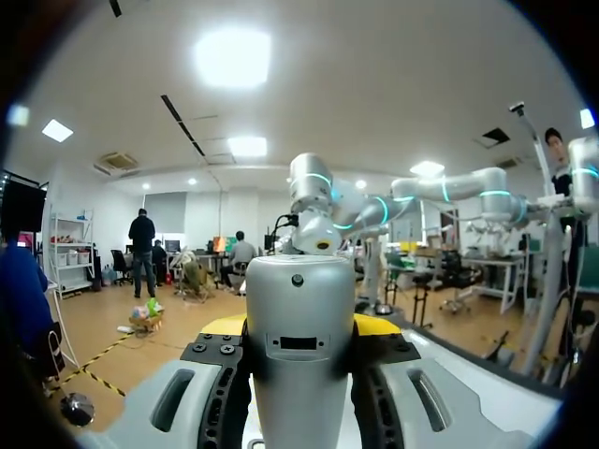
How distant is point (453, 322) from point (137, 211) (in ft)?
23.534

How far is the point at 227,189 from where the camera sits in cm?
467.2

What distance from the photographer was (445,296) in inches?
111.34

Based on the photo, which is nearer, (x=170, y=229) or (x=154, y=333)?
(x=154, y=333)

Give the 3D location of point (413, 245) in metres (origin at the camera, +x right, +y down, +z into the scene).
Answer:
(2.676, 0.341, 4.356)

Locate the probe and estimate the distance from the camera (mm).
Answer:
(299,355), 69 mm

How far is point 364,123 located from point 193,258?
12.590ft

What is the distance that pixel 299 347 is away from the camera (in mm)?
70

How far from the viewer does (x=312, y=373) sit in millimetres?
68

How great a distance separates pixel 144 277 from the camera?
395.2cm

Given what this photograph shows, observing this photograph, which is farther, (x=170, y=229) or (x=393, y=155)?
(x=170, y=229)

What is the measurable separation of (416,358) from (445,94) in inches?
100.65

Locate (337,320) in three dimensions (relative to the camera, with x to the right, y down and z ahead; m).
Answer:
(0.013, 0.035, 0.073)

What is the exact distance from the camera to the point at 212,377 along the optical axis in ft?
0.158

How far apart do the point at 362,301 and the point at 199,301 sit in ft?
9.034

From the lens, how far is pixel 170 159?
295.8 cm

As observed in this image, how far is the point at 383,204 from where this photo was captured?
632 mm
